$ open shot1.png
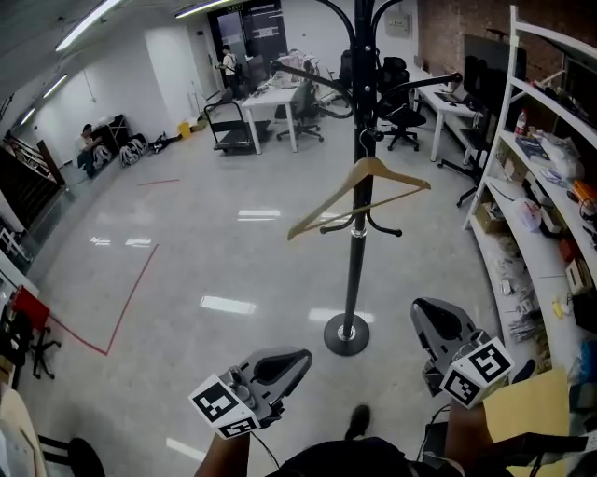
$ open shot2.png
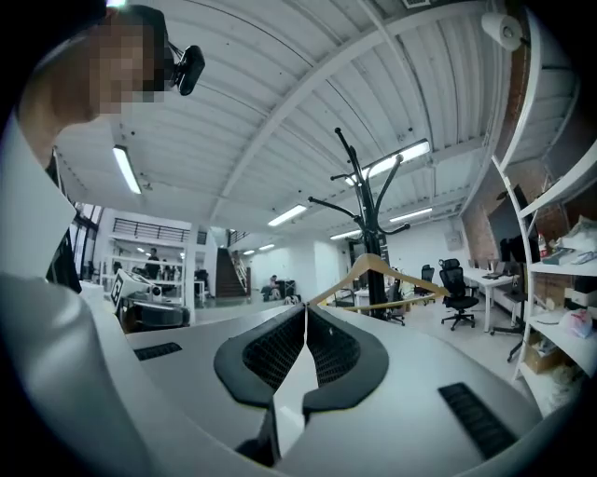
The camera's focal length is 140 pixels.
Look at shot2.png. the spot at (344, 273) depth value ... 486 cm
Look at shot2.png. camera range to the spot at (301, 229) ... 485 cm
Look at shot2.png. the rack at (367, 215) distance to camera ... 42 cm
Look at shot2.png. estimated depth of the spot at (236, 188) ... 245 cm
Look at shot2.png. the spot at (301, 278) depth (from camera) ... 463 cm
